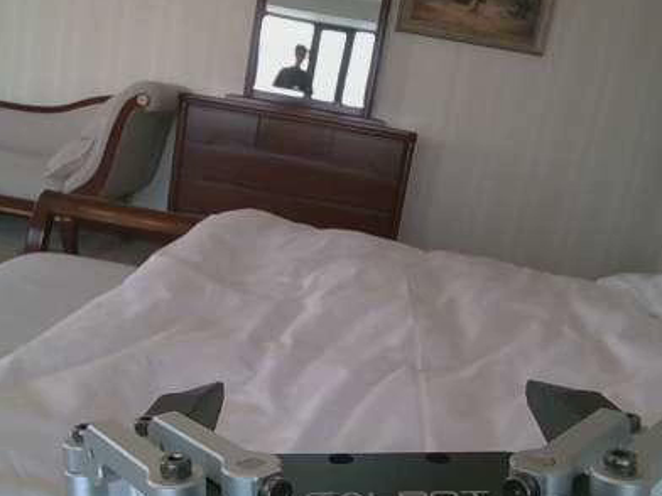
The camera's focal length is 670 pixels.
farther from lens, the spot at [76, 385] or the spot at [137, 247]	spot at [137, 247]
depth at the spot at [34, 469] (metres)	0.5
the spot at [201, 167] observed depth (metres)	3.2
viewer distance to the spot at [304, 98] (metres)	3.6
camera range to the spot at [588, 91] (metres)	3.5
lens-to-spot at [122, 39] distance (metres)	3.6
